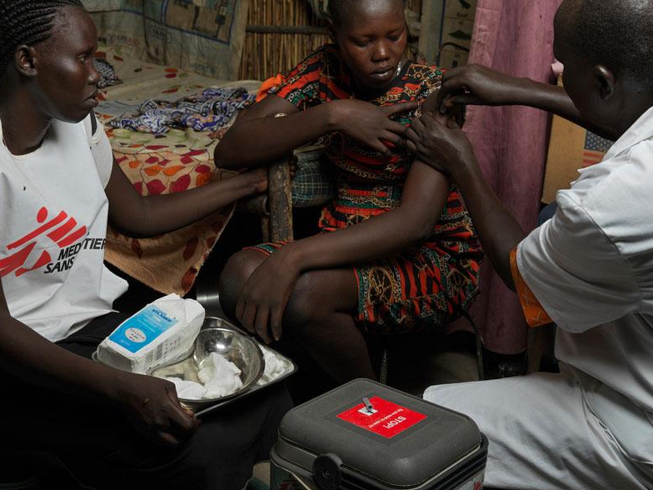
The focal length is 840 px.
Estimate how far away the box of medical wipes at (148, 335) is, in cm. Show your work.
Edges: (108, 365), (200, 303)
True size: about 23.5 cm
Apparent size = sqrt((200 - 108)^2 + (365 - 303)^2) = 111 px
Distance = focal length * true size / apparent size = 840 * 23.5 / 111 = 177.8 cm
